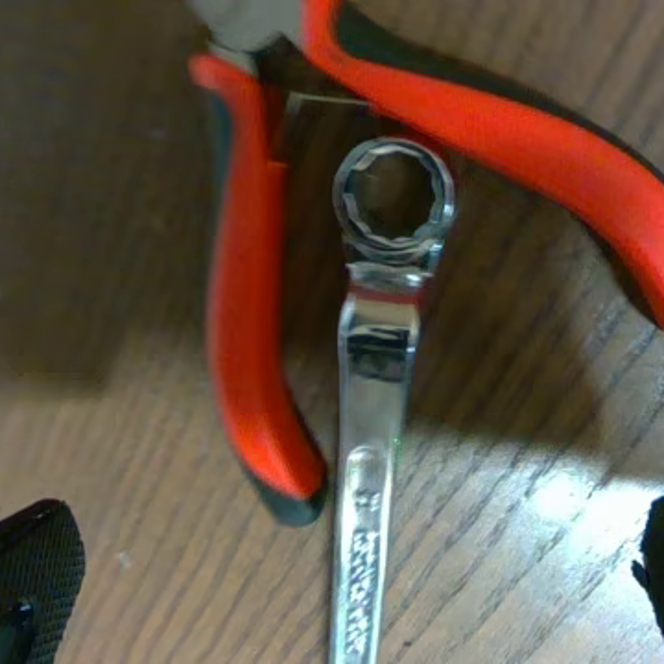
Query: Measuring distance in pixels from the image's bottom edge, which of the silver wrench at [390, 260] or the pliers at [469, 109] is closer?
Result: the silver wrench
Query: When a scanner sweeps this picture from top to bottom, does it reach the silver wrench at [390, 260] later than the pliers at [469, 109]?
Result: yes
